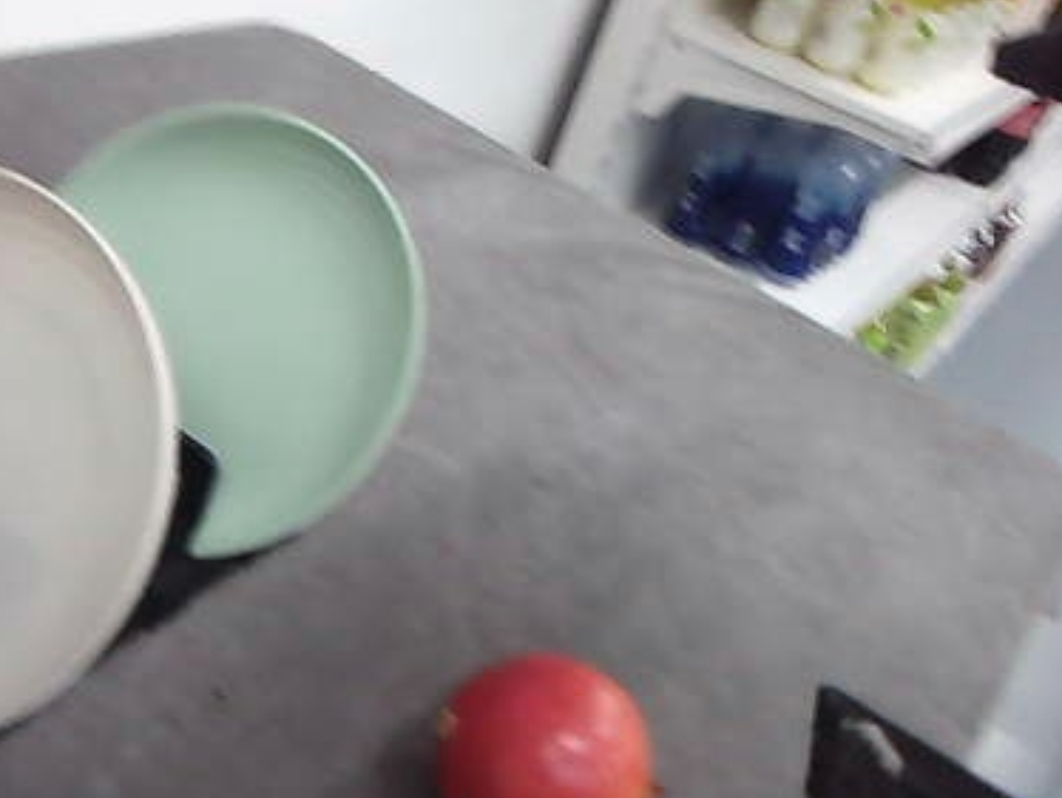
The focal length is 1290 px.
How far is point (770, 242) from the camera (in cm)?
193.4
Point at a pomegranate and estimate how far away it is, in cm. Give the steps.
Location: (546, 756)
Edge pixels: (441, 796), (646, 728)
Size in the image = sqrt((646 - 441)**2 + (796 - 728)**2) = 216 px
Actual size ~ 8.3 cm
Distance from the camera = focal length * actual size / size in the image = 1290 * 8.3 / 216 = 49.6 cm
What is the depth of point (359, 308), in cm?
56.6
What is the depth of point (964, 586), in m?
0.754
